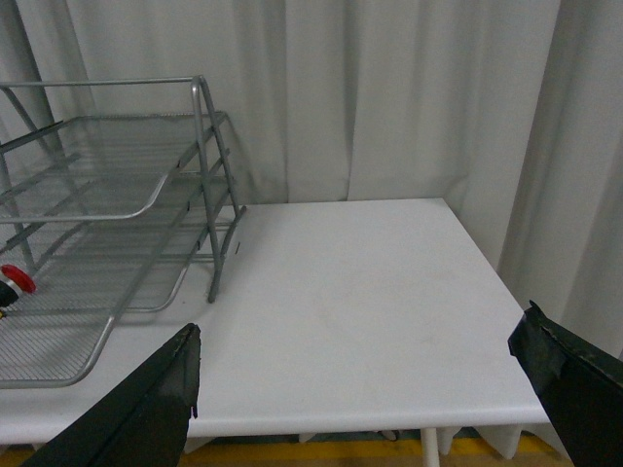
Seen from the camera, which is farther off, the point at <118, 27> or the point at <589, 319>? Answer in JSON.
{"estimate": "point at <589, 319>"}
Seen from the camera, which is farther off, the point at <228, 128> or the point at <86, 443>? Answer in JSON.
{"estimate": "point at <228, 128>"}
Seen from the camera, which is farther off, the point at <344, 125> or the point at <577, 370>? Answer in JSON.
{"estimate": "point at <344, 125>"}
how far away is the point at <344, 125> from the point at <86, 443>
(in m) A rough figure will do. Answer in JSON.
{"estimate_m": 0.68}
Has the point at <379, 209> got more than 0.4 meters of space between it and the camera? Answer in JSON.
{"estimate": true}
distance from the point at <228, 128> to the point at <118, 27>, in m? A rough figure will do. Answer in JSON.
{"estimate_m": 0.22}
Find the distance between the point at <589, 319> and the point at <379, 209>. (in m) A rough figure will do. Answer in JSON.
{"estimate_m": 0.48}
